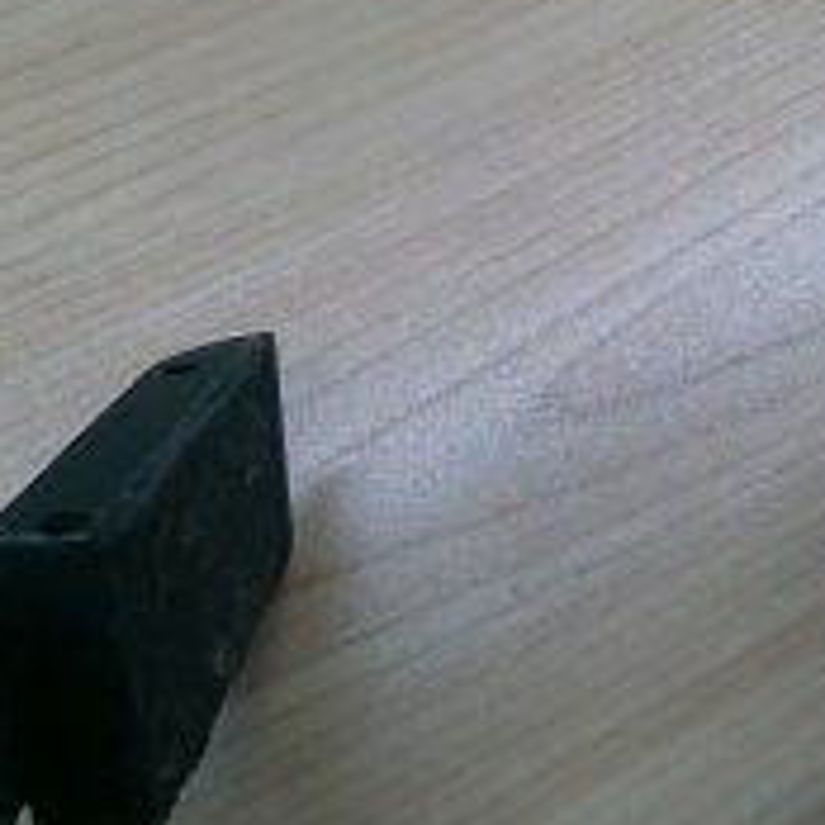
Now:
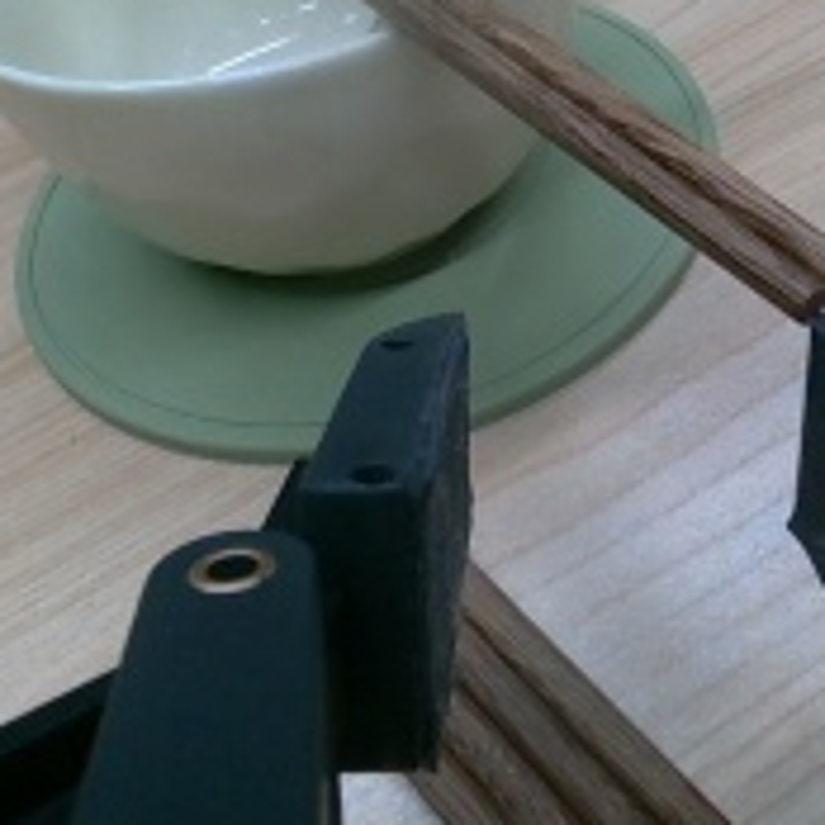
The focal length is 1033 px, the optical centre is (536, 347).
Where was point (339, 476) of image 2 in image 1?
on the gripper
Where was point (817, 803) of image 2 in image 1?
out of view
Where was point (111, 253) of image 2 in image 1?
out of view
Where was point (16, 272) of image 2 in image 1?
out of view
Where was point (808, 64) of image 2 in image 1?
out of view
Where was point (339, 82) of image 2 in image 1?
out of view
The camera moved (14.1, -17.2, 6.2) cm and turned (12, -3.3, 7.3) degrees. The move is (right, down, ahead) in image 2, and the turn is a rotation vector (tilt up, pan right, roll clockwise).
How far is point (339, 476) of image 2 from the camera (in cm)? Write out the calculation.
Same point in image 1: it moves with the camera, so can't triangulate
Depth ≈ 6.9 cm
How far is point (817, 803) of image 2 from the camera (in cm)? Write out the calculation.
Same point in image 1: out of view, so can't triangulate
Depth ≈ 14.1 cm
